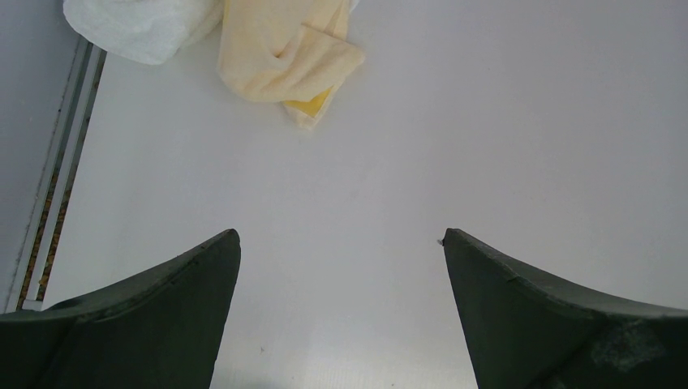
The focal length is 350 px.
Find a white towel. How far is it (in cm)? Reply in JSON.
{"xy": [138, 24], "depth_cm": 37.5}
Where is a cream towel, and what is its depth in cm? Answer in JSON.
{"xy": [284, 53], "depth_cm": 34.9}
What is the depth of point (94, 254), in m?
0.36
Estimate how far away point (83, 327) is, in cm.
6.1
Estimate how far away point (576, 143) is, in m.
0.42
